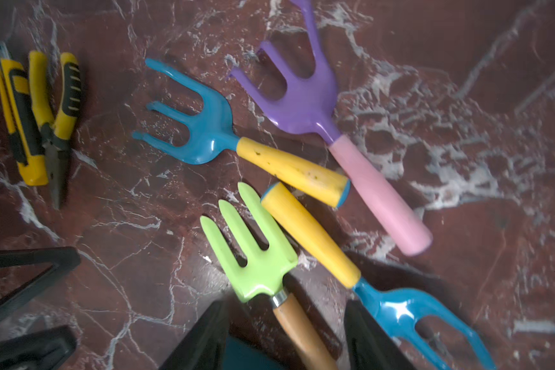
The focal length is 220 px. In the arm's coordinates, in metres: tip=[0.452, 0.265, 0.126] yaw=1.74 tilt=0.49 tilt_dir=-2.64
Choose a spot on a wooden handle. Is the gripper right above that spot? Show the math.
Wooden handle: pixel (321, 365)
Spot straight below the gripper: (303, 252)
Offset right in the image ≈ 0.015 m
Offset up in the image ≈ -0.088 m
Image right, in the arm's axes = (cos(yaw), sin(yaw)) = (cos(1.74), sin(1.74)) = (-0.168, 0.986)
Image up, in the arm's axes = (-sin(yaw), cos(yaw)) = (-0.986, -0.168)
Move = offset right · image right + offset up · image up = 0.015 · (-0.168, 0.986) + (-0.088) · (-0.986, -0.168) = (0.084, 0.030) m
New position = tip + move = (0.452, 0.265) + (0.084, 0.030) = (0.536, 0.295) m
Length of the move = √(0.084² + 0.030²) = 0.089 m
Lined up (within 0.02 m)? 0.089 ≥ 0.02, so no
